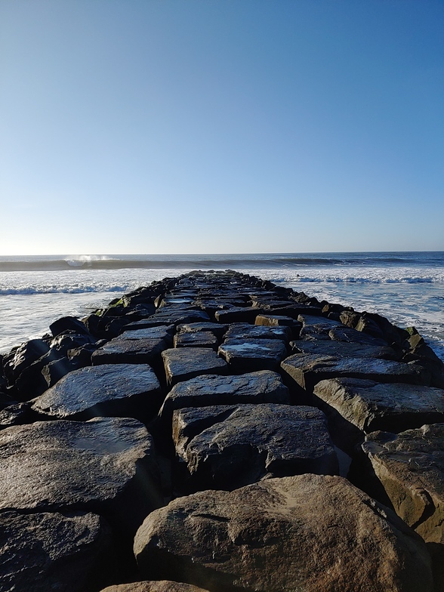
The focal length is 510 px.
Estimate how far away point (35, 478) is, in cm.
376.8
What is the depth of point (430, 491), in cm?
340.1
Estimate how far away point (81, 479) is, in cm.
375.1
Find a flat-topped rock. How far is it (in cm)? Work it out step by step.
Location: (251, 442)
Edges: (174, 444), (331, 442)
Apparent span = √((331 - 174)² + (444 - 442)²) = 157 px
True span ≈ 130.0 cm
Distance from the camera = focal length · true span / apparent span = 510 · 130.0 / 157 = 422.3 cm
